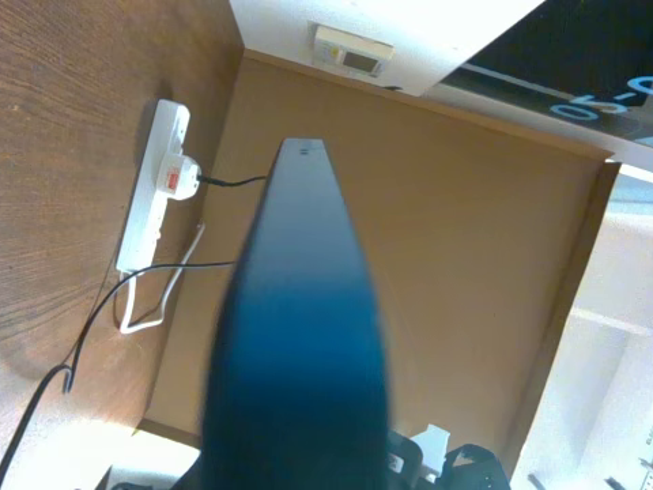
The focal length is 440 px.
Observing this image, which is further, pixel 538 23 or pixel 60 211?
pixel 538 23

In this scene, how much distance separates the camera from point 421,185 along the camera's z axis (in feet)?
3.023

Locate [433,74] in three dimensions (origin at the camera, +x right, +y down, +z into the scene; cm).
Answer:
(17.7, -28.6, 75.0)

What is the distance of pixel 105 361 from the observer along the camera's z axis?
556 mm

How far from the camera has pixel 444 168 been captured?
0.922 meters

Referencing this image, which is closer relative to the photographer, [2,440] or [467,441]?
[2,440]

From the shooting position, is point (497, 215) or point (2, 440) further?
point (497, 215)

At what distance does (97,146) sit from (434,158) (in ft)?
2.276

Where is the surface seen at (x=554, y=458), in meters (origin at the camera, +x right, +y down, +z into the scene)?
(1.131, 1.061, 2.255)

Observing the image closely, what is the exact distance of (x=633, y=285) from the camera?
213.8cm

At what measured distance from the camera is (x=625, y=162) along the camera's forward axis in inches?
38.30

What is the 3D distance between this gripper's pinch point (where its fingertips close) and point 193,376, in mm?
940

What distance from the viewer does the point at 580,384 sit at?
2.214 metres

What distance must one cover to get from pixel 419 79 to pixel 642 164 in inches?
21.74

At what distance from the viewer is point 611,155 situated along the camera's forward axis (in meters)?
0.959

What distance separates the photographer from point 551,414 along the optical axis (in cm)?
221.9

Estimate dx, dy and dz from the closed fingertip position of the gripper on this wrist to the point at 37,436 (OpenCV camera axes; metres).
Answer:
(-0.274, 0.152, 0.312)

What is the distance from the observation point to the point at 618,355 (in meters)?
2.204

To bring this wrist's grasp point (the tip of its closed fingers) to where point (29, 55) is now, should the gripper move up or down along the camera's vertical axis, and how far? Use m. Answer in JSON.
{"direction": "up", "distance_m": 0.151}

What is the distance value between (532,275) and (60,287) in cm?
89.9

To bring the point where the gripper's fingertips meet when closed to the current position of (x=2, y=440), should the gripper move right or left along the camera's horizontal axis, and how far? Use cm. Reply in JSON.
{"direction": "left", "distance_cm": 26.1}

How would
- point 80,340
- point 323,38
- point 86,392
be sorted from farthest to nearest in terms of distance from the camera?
1. point 323,38
2. point 86,392
3. point 80,340

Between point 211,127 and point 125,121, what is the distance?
1.185 feet

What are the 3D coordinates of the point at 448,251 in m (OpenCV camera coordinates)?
(0.253, 0.013, 0.945)

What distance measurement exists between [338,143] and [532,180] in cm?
41.4

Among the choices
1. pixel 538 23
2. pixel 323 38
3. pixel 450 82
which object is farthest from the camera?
pixel 450 82

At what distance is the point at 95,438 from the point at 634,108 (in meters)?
1.022
